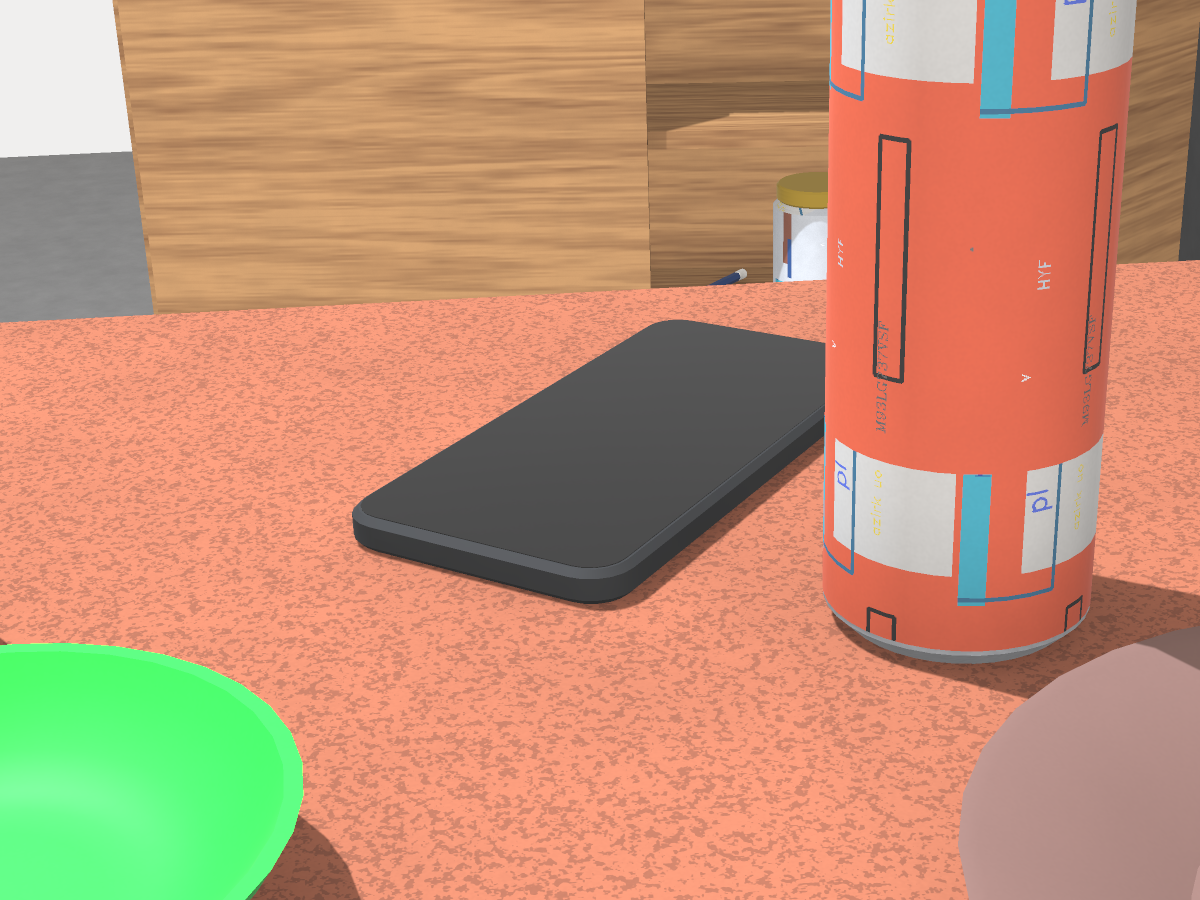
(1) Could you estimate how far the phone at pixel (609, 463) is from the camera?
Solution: around 439 millimeters
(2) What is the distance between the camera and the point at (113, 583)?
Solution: around 409 millimeters
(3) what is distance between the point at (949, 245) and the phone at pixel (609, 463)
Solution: around 129 millimeters
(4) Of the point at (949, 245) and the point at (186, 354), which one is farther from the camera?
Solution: the point at (186, 354)
